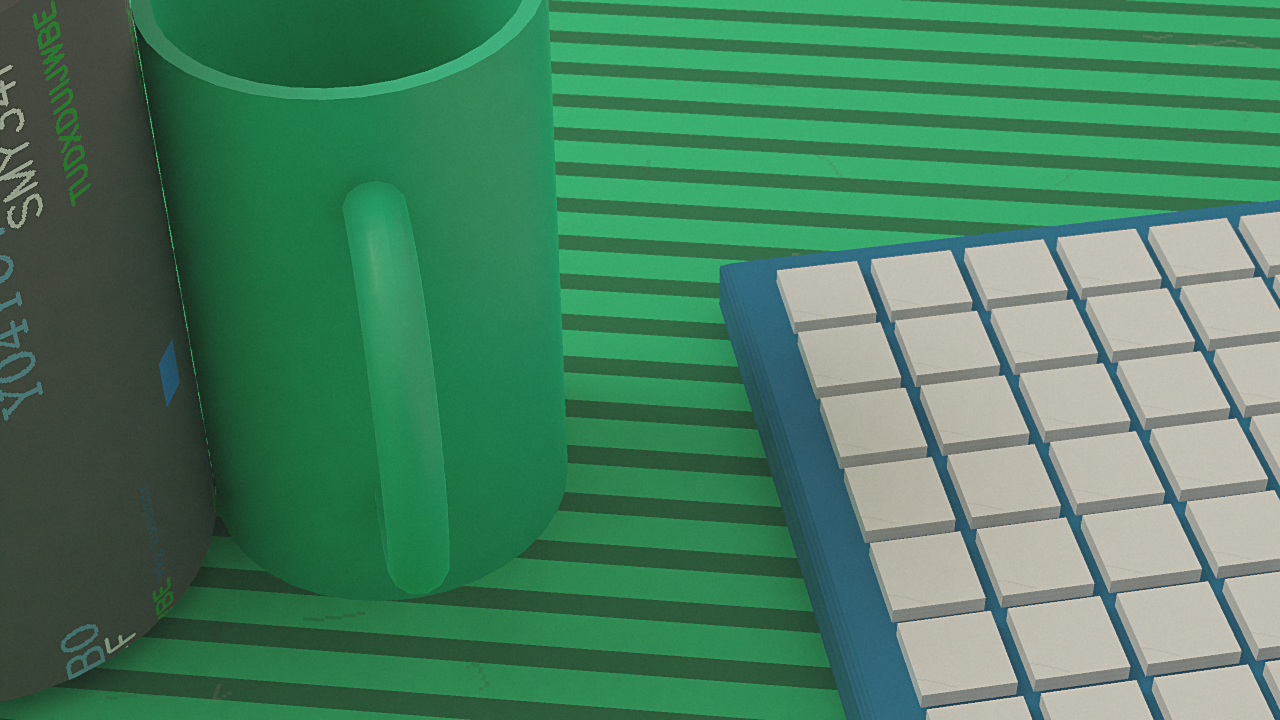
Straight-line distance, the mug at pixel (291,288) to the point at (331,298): 0.7cm.
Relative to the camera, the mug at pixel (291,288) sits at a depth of 38.3cm.
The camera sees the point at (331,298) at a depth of 38.3cm.
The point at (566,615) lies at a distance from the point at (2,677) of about 9.7cm.
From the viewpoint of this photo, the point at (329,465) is 40.8cm away.
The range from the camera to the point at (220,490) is 43.7cm.
